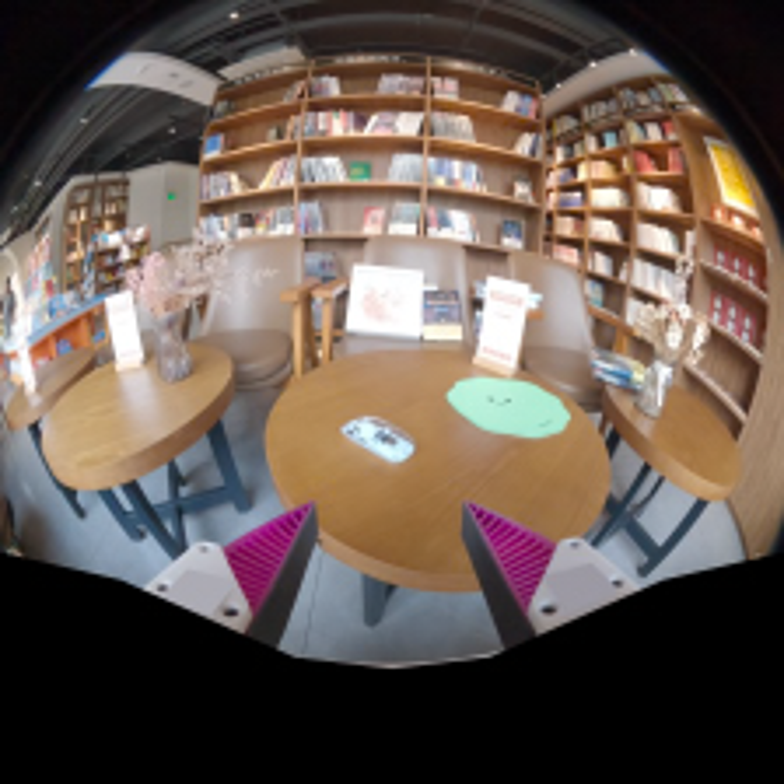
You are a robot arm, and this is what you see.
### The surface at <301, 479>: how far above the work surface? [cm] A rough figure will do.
roughly 0 cm

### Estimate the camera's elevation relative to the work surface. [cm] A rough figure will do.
roughly 29 cm

